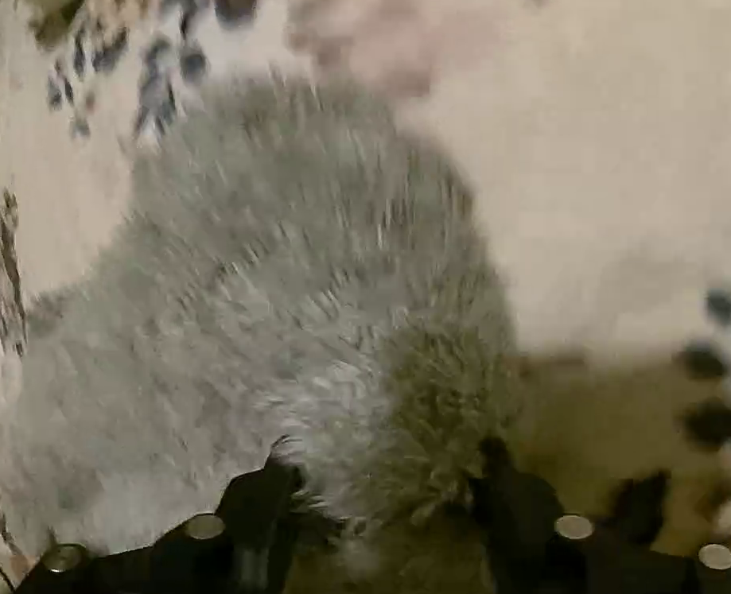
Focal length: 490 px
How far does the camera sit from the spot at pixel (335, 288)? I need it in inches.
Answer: 5.5
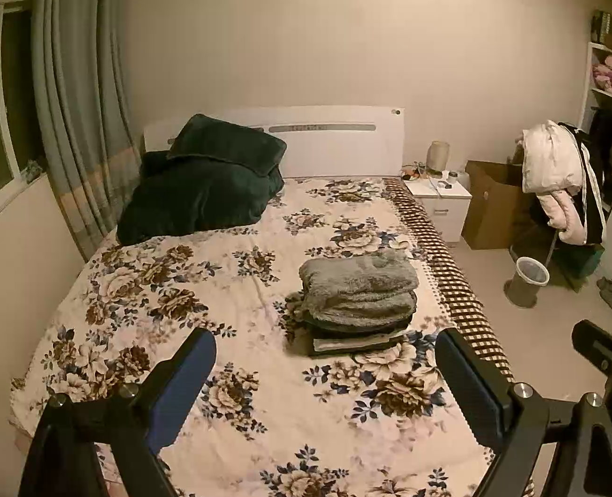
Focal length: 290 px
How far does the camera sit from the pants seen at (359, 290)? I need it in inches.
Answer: 30.3
